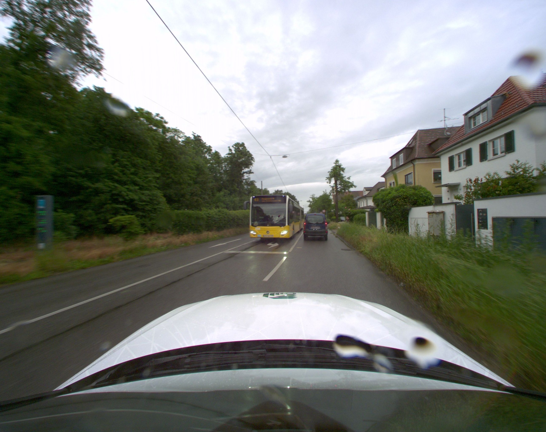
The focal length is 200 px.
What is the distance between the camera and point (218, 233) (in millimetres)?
16424

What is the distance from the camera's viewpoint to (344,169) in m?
27.4

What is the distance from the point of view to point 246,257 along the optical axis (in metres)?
7.56

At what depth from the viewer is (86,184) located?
506 inches

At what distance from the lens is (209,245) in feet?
38.3

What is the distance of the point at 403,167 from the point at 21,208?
34.5 meters

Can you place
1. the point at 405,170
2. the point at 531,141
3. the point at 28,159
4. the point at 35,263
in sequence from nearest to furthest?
the point at 35,263
the point at 28,159
the point at 531,141
the point at 405,170

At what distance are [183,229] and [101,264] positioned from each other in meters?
5.67

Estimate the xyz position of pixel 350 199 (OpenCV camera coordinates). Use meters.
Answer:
(25.57, -5.36, 70.51)

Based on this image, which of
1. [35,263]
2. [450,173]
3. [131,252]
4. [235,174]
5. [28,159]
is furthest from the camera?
[235,174]

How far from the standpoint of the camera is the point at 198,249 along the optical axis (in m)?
10.2

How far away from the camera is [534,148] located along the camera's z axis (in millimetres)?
11504

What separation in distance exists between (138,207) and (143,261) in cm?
1059

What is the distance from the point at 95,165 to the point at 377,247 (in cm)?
1724

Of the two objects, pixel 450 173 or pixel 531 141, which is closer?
pixel 531 141

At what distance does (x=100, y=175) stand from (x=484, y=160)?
2736 centimetres

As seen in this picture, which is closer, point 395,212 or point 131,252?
point 131,252

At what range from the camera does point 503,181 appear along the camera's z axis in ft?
31.8

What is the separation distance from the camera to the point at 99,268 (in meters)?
7.20

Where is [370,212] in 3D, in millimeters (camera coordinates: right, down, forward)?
(10037, -227, 22000)

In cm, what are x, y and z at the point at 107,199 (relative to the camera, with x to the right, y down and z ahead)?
(-1121, -101, 1356)

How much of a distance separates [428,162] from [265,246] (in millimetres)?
23923

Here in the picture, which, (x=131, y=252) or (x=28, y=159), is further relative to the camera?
(x=28, y=159)
